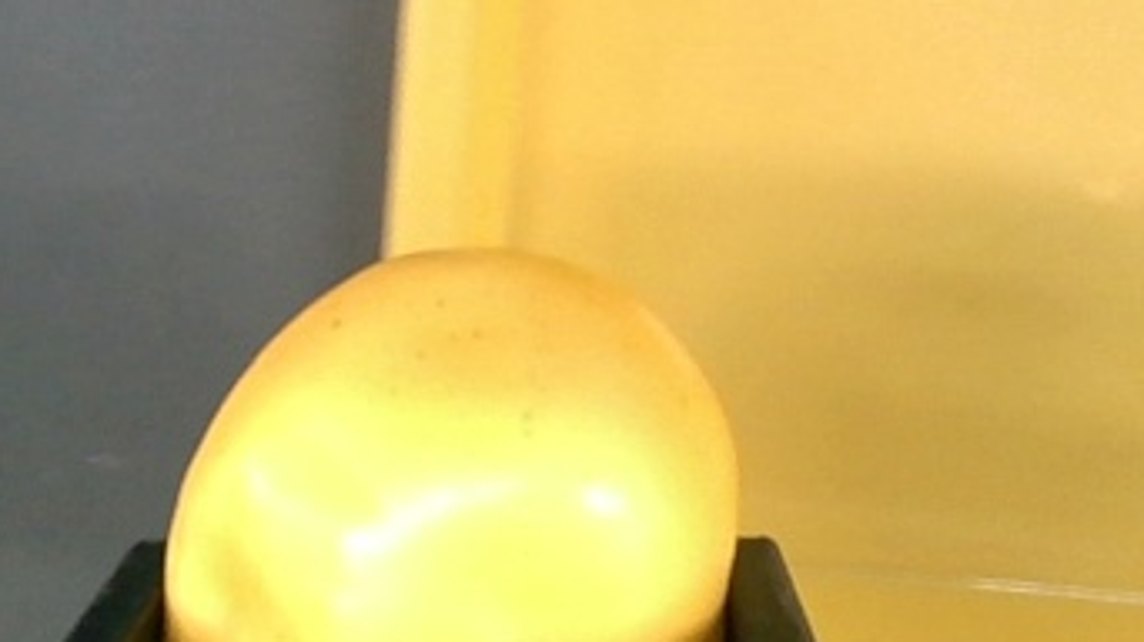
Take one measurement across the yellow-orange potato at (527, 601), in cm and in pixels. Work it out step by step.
True span ≈ 6.0 cm
Opposite edges: (165, 601), (724, 601)
Span in the image = 724 - 165 = 559 px
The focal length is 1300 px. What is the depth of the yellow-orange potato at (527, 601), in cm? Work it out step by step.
Depth = focal length · true span / span in the image = 1300 · 6.0 / 559 = 14.0 cm
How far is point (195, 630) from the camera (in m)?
0.14
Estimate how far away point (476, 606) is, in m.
0.13
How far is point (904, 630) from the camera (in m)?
0.32
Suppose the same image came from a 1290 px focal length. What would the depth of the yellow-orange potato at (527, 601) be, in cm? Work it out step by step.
Depth = focal length · true span / span in the image = 1290 · 6.0 / 559 = 13.8 cm
